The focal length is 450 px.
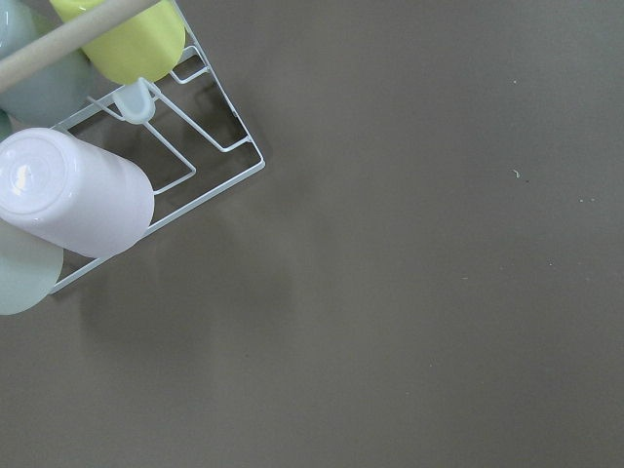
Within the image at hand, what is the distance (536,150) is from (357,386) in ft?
0.85

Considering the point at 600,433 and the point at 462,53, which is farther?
the point at 462,53

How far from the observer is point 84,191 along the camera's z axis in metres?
0.25

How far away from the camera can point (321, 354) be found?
385 millimetres

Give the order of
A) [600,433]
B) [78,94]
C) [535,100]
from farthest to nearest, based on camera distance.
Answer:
[535,100] > [600,433] > [78,94]

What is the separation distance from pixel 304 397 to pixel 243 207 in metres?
0.17

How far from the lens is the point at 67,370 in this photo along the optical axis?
1.274ft

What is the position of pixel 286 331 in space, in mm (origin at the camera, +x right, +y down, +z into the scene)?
(-23, 81, 388)

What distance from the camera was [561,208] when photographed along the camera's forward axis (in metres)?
0.40

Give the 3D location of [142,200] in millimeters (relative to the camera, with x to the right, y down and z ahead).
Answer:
(-115, -25, 307)

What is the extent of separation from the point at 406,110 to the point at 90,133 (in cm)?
29.0

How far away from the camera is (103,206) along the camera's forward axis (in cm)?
27.0

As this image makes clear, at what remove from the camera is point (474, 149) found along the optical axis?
1.330ft

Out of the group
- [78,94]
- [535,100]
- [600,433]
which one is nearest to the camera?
[78,94]

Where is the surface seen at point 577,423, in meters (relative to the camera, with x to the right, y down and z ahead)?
(0.218, 0.154, 0.372)

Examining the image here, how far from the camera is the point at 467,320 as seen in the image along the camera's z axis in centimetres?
38.5

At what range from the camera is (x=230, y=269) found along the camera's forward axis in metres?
0.40

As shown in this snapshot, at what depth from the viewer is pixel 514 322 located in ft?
1.26

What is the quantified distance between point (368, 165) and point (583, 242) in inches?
7.78

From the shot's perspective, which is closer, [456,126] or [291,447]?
[291,447]

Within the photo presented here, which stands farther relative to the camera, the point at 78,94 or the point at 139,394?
the point at 139,394

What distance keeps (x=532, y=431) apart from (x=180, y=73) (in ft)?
1.43

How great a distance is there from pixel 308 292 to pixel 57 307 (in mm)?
220
